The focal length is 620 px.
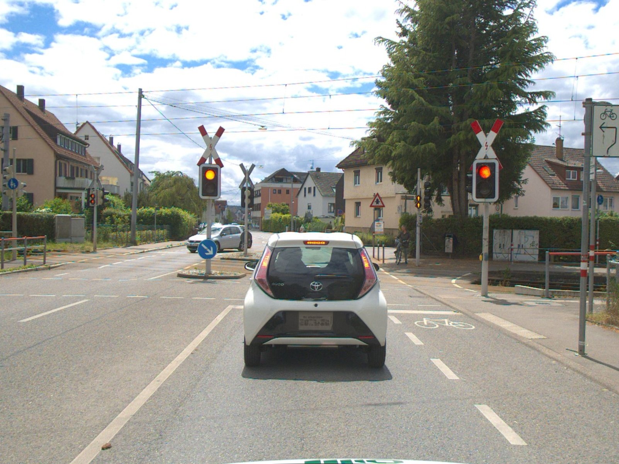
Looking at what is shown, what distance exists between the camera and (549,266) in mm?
24385

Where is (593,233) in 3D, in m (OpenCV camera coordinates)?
(12.43, 0.08, 27.07)

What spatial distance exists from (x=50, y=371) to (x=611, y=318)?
27.2ft

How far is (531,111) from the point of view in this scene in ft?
89.2

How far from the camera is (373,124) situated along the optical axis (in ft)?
95.4

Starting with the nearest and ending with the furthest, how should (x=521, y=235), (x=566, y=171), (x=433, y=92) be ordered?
(x=521, y=235) < (x=433, y=92) < (x=566, y=171)

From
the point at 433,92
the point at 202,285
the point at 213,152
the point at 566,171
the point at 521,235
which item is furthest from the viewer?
the point at 566,171

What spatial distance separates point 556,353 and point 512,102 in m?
23.5

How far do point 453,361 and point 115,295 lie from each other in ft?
29.0

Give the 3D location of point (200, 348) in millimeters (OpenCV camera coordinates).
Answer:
(-1396, 1421, 8055)

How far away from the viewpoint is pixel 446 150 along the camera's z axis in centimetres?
2778

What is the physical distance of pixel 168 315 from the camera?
35.7 feet

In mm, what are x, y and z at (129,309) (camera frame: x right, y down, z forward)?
(-3327, 1369, 11607)

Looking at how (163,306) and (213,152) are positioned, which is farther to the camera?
(213,152)

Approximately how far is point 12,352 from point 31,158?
52563 millimetres

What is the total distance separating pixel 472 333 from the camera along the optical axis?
31.0ft

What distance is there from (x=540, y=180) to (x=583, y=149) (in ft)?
37.9

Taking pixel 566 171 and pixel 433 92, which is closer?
pixel 433 92

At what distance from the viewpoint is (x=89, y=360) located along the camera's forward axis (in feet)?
23.7

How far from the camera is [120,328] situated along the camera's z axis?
31.2 feet

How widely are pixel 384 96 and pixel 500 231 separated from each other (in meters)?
8.42

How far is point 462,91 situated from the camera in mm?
28677

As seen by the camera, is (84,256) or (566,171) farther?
(566,171)
